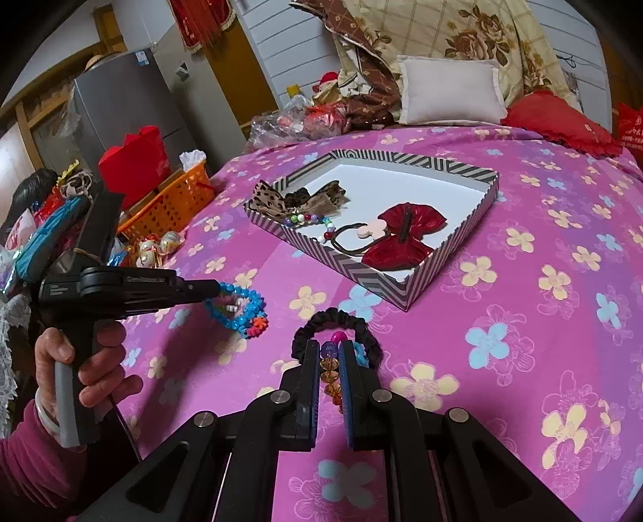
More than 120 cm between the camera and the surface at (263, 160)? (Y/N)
N

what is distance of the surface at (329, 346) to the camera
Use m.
approximately 0.122 m

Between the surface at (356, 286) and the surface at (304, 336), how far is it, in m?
approximately 0.070 m

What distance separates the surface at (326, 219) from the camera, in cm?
approximately 31.7 cm

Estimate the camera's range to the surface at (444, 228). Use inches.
approximately 9.7 in

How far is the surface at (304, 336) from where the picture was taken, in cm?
approximately 20.4 cm

